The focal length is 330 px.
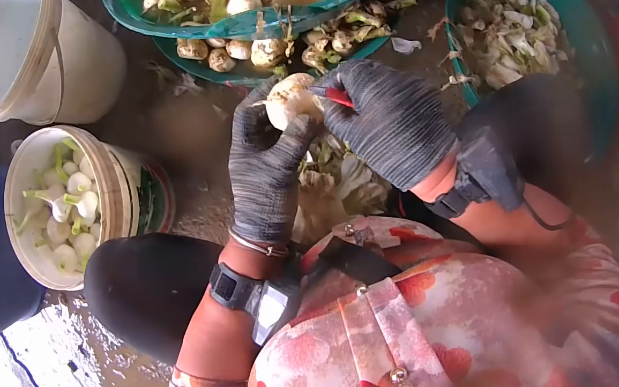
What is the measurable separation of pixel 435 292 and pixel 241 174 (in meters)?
0.191

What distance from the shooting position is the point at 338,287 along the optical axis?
31.7 centimetres

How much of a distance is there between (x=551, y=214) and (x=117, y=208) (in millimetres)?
572

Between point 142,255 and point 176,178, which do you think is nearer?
point 142,255

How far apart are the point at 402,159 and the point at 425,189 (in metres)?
0.037

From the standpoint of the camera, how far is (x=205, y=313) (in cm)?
29.9

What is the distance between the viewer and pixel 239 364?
0.288 metres

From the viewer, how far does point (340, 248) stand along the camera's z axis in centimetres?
35.8

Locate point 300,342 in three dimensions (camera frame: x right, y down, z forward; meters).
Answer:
(-0.007, 0.116, 0.238)

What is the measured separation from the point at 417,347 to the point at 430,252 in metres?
0.143

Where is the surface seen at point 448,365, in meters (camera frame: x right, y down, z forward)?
(0.086, 0.108, 0.172)

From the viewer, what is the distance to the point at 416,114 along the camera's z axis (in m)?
0.237

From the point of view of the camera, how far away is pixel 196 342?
11.39 inches

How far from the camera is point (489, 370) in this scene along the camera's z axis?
15.7 cm

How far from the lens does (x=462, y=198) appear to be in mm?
258

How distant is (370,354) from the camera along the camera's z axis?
0.202 meters

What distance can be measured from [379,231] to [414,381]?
0.225m

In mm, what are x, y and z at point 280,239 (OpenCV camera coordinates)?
(-27, 43, 304)

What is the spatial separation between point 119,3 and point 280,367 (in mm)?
510
